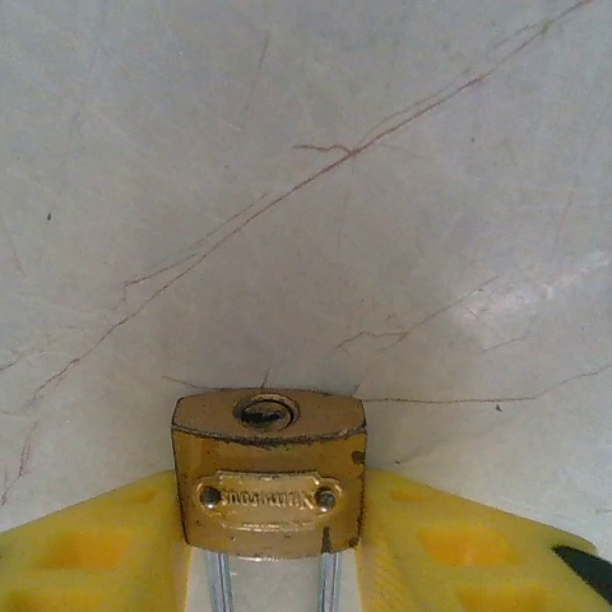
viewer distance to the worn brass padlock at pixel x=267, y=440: 72 mm
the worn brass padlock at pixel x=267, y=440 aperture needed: 29 mm
